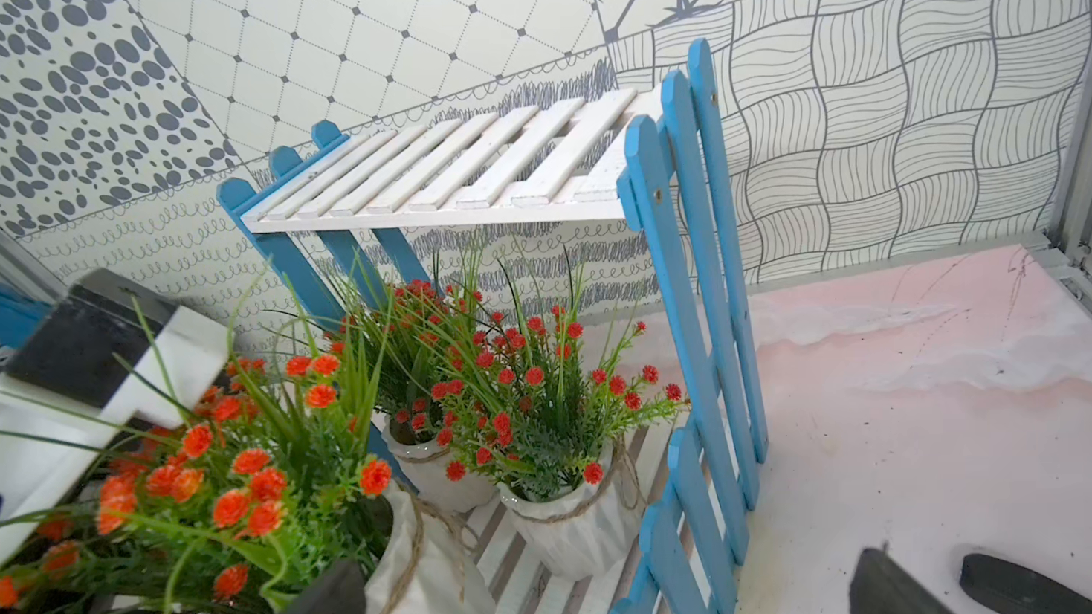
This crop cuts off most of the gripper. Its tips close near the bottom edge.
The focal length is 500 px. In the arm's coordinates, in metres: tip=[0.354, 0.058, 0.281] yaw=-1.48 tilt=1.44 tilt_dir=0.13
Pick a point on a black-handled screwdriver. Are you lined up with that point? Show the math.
Black-handled screwdriver: at (1006, 587)
Where the gripper would land if it went straight down: below the image
Error right in the image: about 0.161 m
Error up in the image: about 0.095 m
Image right, in the arm's axes = (cos(yaw), sin(yaw)) = (cos(-1.48), sin(-1.48)) = (0.091, -0.996)
Image up, in the arm's axes = (-sin(yaw), cos(yaw)) = (0.996, 0.091)
Move = error right * image right + error up * image up = 0.161 * (0.091, -0.996) + 0.095 * (0.996, 0.091) = (0.109, -0.152) m
New position = tip + move = (0.354, 0.058) + (0.109, -0.152) = (0.463, -0.094) m
Distance to move = sqrt(0.109^2 + (-0.152)^2) = 0.187 m
Lined up (within 0.02 m)? 0.187 >= 0.02, so no
